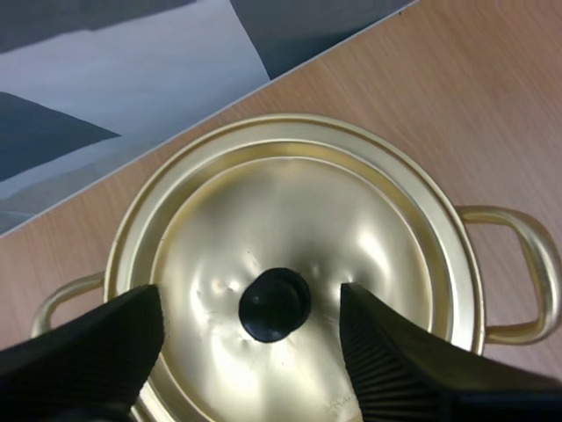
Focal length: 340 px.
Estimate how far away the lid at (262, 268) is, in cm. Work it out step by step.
True size ≈ 17.4 cm
Endpoints: (107, 268), (474, 268)
Apparent size = 474 - 107 = 367 px
Depth = focal length · true size / apparent size = 340 · 17.4 / 367 = 16.1 cm
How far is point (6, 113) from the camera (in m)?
0.23
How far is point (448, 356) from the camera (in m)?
0.07
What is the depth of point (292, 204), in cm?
16.7
